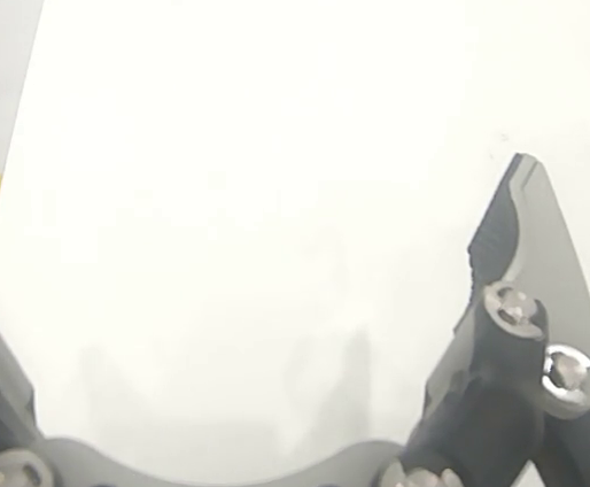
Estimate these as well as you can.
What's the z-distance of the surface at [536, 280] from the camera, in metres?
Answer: 0.099
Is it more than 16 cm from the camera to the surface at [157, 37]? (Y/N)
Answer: Y
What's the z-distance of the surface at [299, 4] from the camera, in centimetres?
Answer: 37.6
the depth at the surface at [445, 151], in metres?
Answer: 0.321
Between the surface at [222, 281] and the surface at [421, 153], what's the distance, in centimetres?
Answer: 13.4
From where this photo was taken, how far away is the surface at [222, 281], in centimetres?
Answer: 29.6
